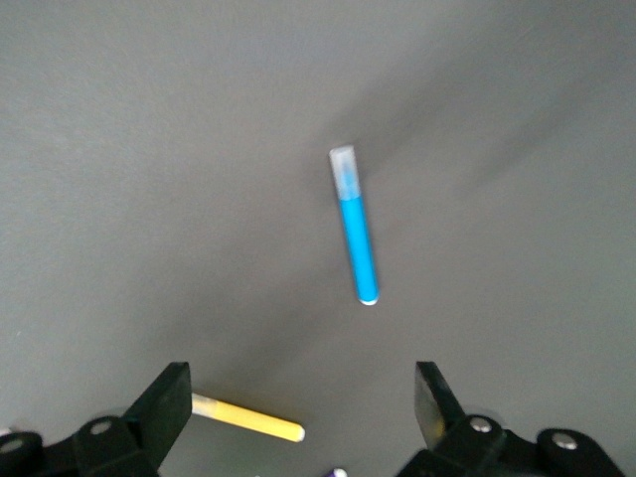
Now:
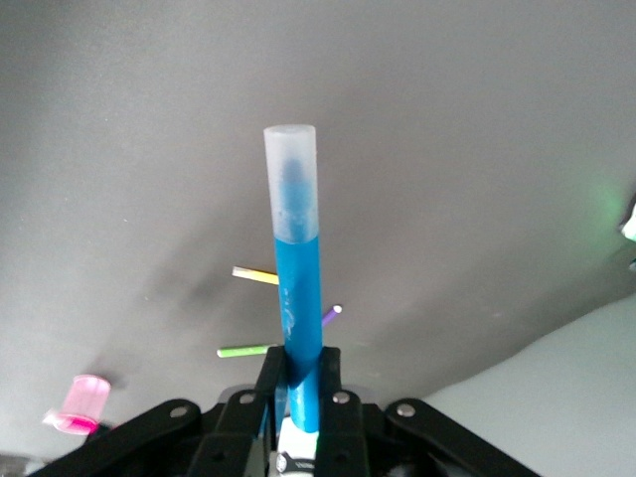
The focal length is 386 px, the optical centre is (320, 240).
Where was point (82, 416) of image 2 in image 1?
out of view
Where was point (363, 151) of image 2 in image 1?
[473, 209]
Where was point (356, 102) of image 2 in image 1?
[494, 118]
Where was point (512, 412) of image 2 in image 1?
out of view
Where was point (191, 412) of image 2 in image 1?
on the gripper
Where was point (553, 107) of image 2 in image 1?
out of view
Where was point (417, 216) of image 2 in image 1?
[512, 331]
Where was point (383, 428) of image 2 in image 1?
on the gripper
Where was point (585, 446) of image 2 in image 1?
out of view
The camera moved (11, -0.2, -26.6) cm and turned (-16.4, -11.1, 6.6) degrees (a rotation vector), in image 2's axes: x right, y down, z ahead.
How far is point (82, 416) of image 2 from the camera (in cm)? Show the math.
Match in image 1: out of view, so can't triangulate
Depth by eye ≈ 88.3 cm
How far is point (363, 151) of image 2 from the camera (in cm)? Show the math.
Match in image 1: (473, 209)
Lens distortion: small
Corrected for the turn = (473, 209) rotated by (16.4, 11.1, -6.6) degrees = (573, 55)
Disparity in x = 573 − 363 = 210 px
Pixels from centre = 573 − 320 = 253 px
Depth = (focal length × move right − pixels from centre × move ahead) / disparity = (386 × 11 − 253 × (-26.6)) / 210 = (4246 − (-6729.8)) / 210 = 10975.8 / 210 = 52.3 cm
